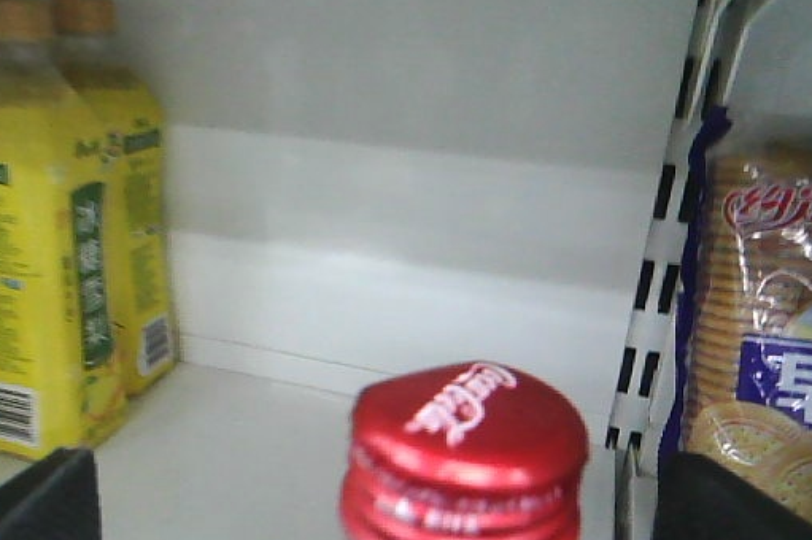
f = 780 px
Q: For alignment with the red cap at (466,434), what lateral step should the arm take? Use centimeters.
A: 0.9 right
